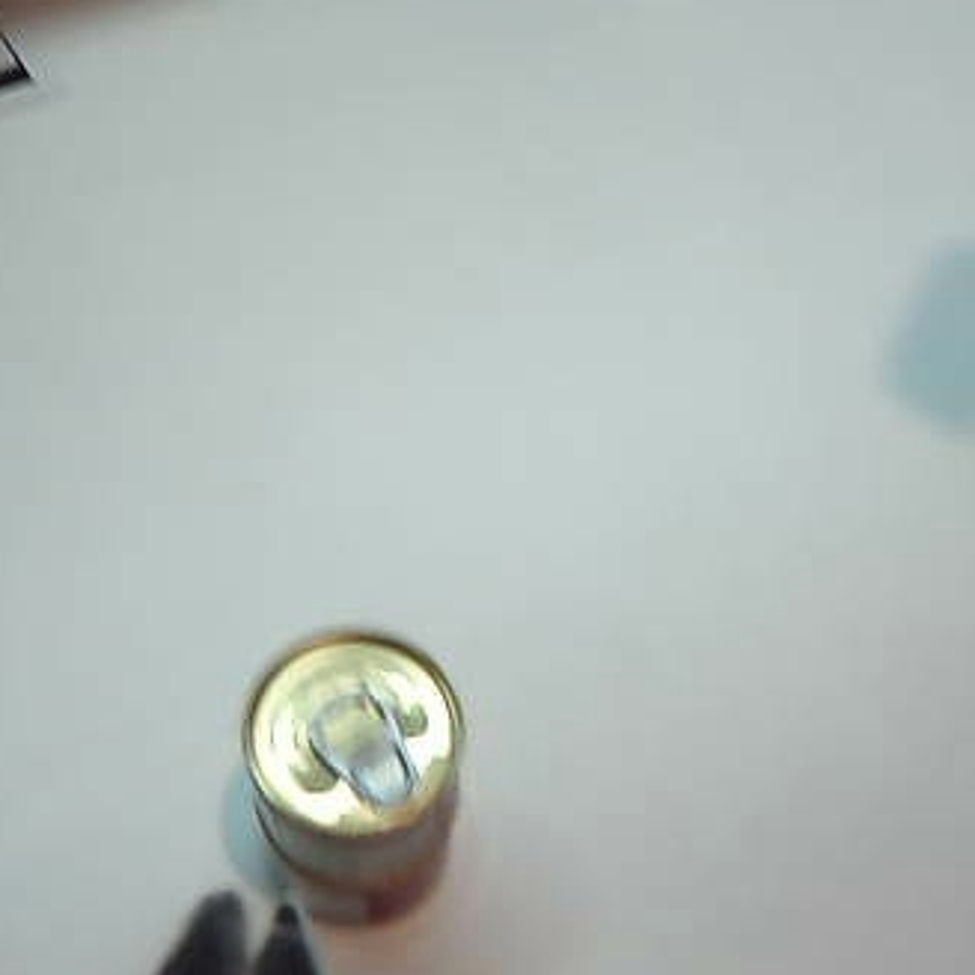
the can approach-axis distance ahead of gripper: 186 mm
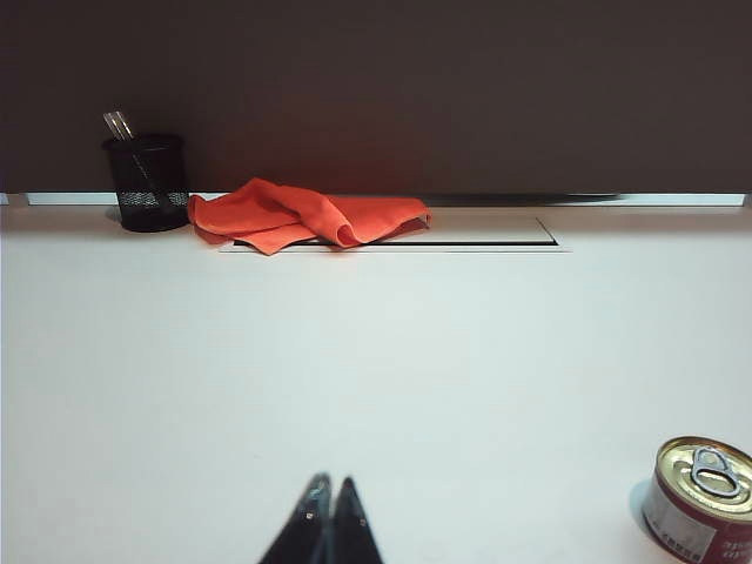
the can approach-axis distance ahead of gripper: 106 mm
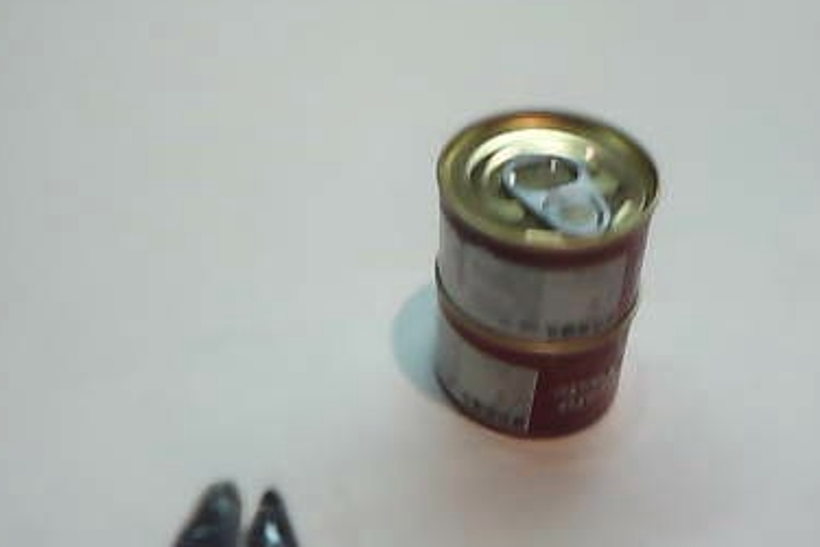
the can at 549,193 approach-axis distance ahead of gripper: 136 mm
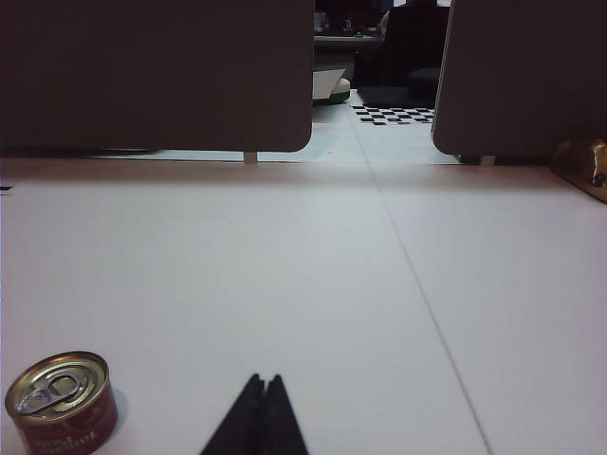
the can approach-axis distance ahead of gripper: 91 mm
